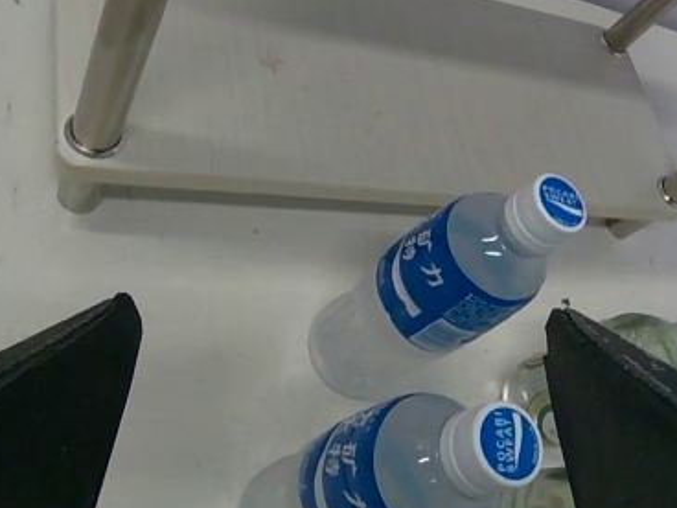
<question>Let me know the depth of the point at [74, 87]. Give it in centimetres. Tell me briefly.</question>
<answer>39.3 cm, roughly.</answer>
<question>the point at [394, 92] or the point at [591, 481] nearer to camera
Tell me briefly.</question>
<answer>The point at [591, 481] is closer.</answer>
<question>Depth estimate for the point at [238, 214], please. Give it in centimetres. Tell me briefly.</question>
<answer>Approximately 48.0 cm.</answer>
